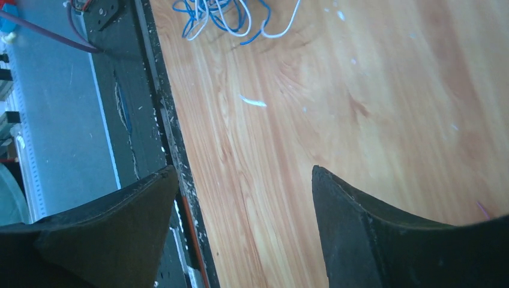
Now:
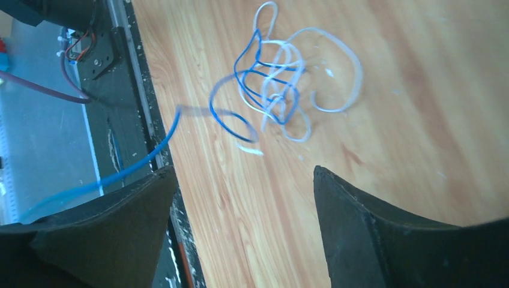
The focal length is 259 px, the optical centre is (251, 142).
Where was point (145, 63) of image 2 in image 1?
[150, 13]
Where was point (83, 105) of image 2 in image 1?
[90, 55]
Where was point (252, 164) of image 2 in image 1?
[255, 116]
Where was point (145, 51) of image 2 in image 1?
[150, 0]
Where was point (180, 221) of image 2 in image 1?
[184, 175]
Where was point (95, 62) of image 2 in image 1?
[100, 12]
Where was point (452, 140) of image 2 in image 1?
[471, 88]
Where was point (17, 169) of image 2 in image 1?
[34, 123]
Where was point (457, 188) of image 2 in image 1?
[470, 141]
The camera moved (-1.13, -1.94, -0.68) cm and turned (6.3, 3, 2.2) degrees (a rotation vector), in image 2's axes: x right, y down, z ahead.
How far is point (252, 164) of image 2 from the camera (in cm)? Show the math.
Same point in image 1: (255, 116)
Lens distortion: small
Corrected for the turn = (255, 116) rotated by (-6.3, -3, -2.2) degrees = (241, 145)
Shift in y = 145 − 164 = -19 px
Pixels from centre = 145 − 142 = 3 px
Depth = (focal length × move down − pixels from centre × move ahead) ÷ shift = (259 × (-1.94) − 3 × (-0.68)) ÷ (-19) = (-502.46 − (-2.04)) ÷ (-19) = -500.42 ÷ (-19) = 26.3 cm
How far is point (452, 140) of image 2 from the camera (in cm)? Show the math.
Same point in image 1: (471, 88)
Lens distortion: small
Corrected for the turn = (471, 88) rotated by (-6.3, -3, -2.2) degrees = (444, 111)
Shift in y = 111 − 140 = -29 px
Pixels from centre = 111 − 142 = -31 px
Depth = (focal length × move down − pixels from centre × move ahead) ÷ shift = (259 × (-1.94) − (-31) × (-0.68)) ÷ (-29) = (-502.46 − 21.08) ÷ (-29) = -523.54 ÷ (-29) = 18.1 cm
